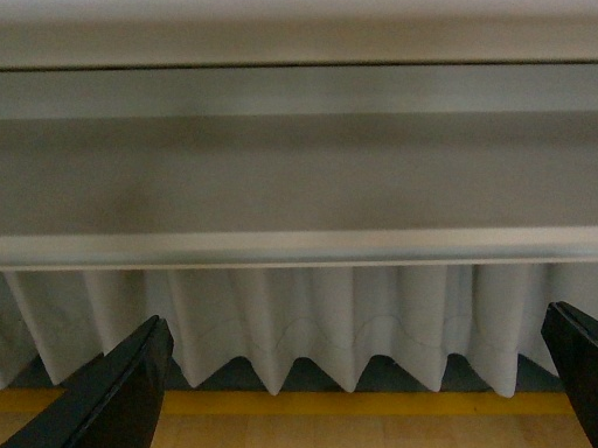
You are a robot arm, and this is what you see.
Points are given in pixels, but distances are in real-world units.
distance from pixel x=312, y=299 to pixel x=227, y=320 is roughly 5.6 inches
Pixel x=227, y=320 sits 30.0 inches from the camera.
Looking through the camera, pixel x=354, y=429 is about 30.4 inches away.
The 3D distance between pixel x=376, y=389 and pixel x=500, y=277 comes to 11.2 inches.
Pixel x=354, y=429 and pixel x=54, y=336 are 19.9 inches apart.
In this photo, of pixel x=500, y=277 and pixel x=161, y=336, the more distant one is pixel x=500, y=277.
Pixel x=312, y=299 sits 30.4 inches from the camera.
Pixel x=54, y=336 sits 28.8 inches from the camera.
